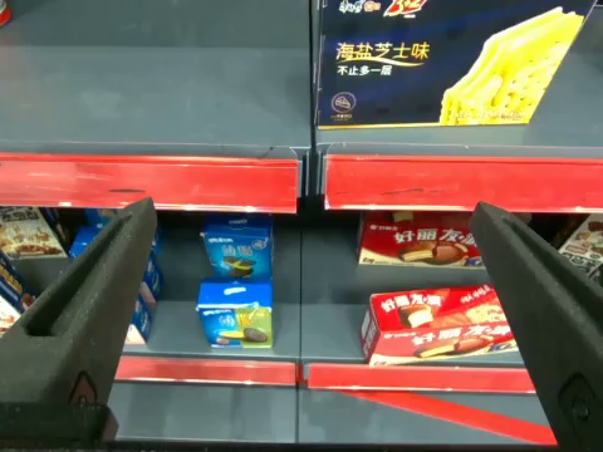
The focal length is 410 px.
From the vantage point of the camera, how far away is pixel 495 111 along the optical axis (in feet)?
1.015

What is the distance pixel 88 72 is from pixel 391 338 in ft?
1.468

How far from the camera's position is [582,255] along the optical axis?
59.5cm

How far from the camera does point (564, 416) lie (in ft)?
0.276

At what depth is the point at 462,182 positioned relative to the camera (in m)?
0.311

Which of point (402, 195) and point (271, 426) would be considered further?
point (271, 426)

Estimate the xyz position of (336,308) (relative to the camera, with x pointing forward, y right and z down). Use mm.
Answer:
(629, 53, 126)

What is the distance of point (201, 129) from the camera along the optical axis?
0.984 feet

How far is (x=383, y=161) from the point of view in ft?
0.973

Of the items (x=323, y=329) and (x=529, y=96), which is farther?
(x=323, y=329)

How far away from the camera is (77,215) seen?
0.669 metres

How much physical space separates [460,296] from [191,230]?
43.8cm

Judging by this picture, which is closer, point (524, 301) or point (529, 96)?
point (524, 301)

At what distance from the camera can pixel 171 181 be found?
29.2 centimetres

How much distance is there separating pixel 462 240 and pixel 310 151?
1.358 ft

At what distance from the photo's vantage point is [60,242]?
64.8 centimetres

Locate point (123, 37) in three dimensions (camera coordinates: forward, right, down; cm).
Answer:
(38.3, -17.0, -18.1)

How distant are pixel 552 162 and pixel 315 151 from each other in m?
0.172

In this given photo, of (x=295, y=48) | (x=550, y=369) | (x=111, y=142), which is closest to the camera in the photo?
(x=550, y=369)

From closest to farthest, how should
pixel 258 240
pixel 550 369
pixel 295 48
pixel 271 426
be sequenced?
pixel 550 369 < pixel 295 48 < pixel 258 240 < pixel 271 426

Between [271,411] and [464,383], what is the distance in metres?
0.345

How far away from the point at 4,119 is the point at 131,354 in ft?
1.258

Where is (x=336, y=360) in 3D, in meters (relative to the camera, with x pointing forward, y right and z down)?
(0.582, 0.049, 0.191)
